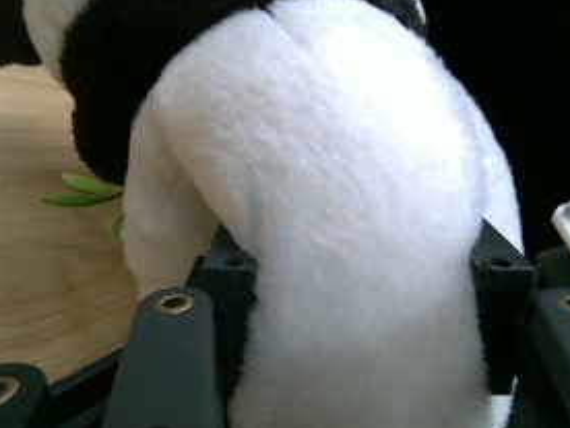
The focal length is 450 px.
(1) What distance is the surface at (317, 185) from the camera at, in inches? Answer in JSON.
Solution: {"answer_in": 3.0}
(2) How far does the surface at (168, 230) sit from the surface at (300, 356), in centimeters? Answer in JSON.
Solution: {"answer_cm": 4.5}
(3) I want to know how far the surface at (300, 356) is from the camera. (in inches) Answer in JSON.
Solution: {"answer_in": 2.9}
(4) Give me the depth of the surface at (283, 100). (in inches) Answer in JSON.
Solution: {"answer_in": 3.1}
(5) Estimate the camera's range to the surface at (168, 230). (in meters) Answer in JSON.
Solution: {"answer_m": 0.102}
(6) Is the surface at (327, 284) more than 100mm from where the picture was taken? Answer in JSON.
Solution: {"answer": false}
